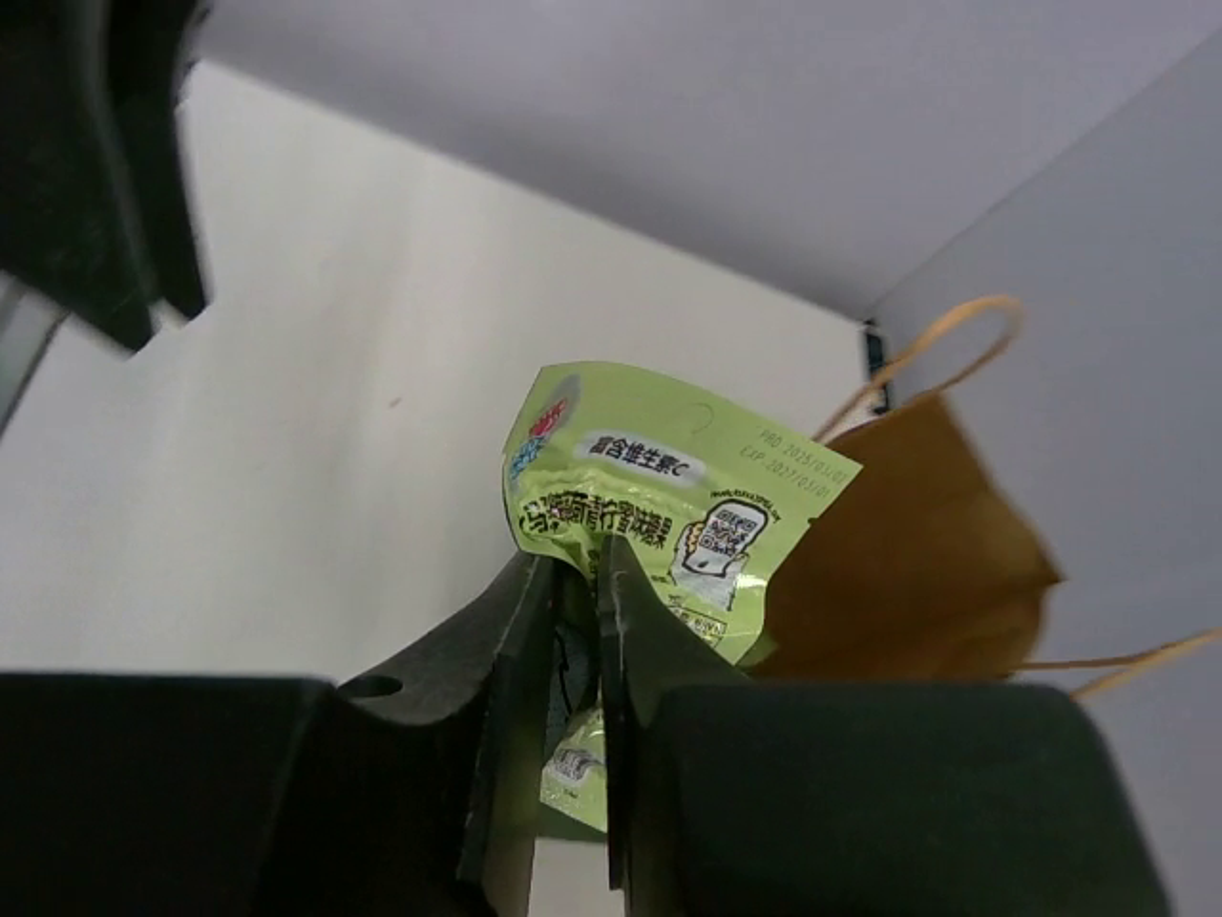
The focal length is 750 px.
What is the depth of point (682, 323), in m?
0.702
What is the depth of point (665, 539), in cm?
15.4
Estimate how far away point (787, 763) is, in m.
0.032
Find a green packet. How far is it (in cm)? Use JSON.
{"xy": [625, 449], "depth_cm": 15.5}
